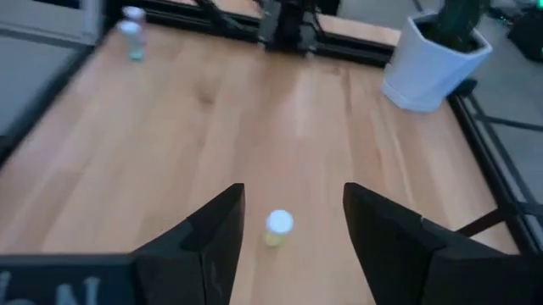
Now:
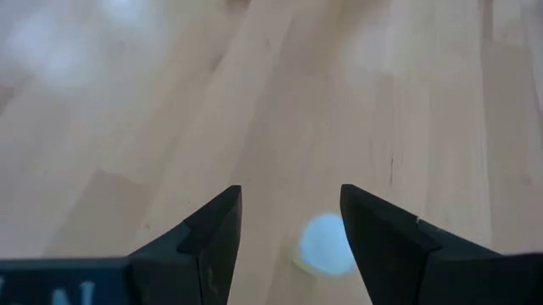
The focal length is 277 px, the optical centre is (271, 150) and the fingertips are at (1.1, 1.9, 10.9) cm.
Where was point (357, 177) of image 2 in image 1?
[293, 194]
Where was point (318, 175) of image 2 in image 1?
[273, 195]
